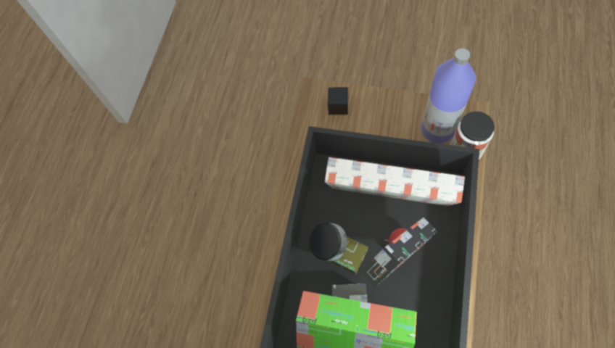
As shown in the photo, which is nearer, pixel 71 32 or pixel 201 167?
pixel 71 32

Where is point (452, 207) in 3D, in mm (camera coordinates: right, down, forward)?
(353, 82, 1212)

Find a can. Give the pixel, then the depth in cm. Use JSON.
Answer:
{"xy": [328, 241], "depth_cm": 111.8}

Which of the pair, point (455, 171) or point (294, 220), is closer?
point (294, 220)

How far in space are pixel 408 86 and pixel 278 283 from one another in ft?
4.187

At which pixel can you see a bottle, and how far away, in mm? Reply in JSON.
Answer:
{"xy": [448, 98], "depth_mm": 1098}

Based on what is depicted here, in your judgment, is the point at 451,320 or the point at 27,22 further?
the point at 27,22

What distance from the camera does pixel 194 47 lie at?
224.1 cm

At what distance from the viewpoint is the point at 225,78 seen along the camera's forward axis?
2158mm

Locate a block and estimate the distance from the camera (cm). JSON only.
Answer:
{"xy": [338, 100], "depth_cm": 130.2}

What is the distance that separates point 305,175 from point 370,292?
0.308m

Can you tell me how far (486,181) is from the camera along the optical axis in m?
1.875

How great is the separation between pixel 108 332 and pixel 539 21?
6.998 ft

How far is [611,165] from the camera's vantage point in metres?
1.864

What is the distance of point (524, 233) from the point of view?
1785mm

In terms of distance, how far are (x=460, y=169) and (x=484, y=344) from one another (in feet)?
2.427

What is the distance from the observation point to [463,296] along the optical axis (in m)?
1.012

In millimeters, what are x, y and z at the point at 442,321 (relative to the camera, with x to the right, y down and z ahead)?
(300, 327, 1106)

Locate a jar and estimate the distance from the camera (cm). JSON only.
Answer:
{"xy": [474, 131], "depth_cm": 115.2}

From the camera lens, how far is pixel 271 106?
2083 mm

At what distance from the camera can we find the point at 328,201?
1.243 m
